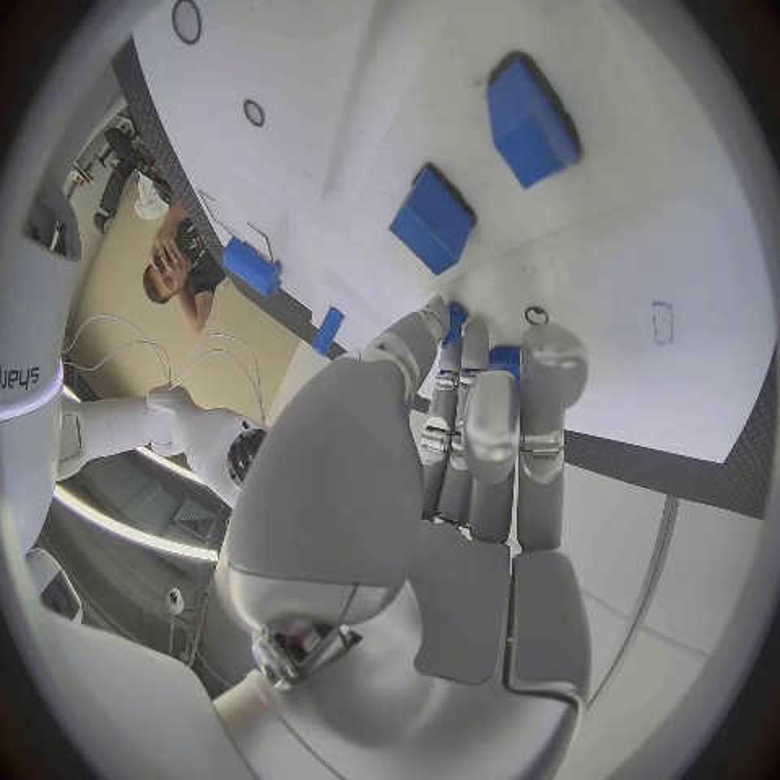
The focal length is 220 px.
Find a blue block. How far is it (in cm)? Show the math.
Position in the image: (434, 220)
Edges: (409, 195), (462, 248)
Size in the image = √((462 − 409)² + (248 − 195)²) = 75 px
Real size ≈ 2.0 cm
Depth = focal length × real size ÷ size in the image = 220 × 2.0 ÷ 75 = 5.9 cm
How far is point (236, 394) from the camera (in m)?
1.428
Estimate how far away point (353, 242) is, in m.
0.113
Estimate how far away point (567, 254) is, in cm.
5.5
